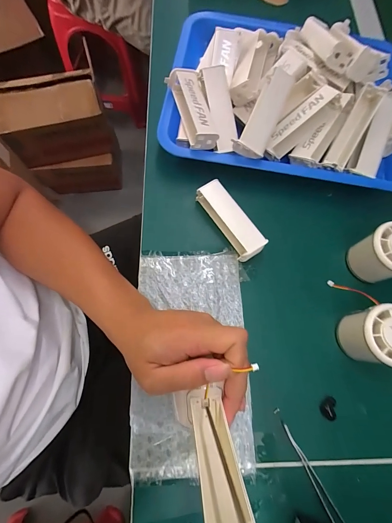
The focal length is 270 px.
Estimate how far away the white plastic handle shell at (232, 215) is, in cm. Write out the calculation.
Endpoints: (206, 183), (256, 254)
Actual span ~ 10.6 cm
Apparent span = sqrt((256 - 206)**2 + (254 - 183)**2) = 87 px
Depth = focal length * actual span / apparent span = 270 * 10.6 / 87 = 32.9 cm
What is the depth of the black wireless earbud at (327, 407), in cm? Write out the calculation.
Endpoints: (329, 395), (330, 421)
Actual span ~ 2.7 cm
Apparent span = sqrt((330 - 329)**2 + (421 - 395)**2) = 26 px
Depth = focal length * actual span / apparent span = 270 * 2.7 / 26 = 28.0 cm
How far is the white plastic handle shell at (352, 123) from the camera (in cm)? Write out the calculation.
Endpoints: (378, 86), (329, 167)
Actual span ~ 11.9 cm
Apparent span = sqrt((378 - 329)**2 + (167 - 86)**2) = 95 px
Depth = focal length * actual span / apparent span = 270 * 11.9 / 95 = 33.8 cm
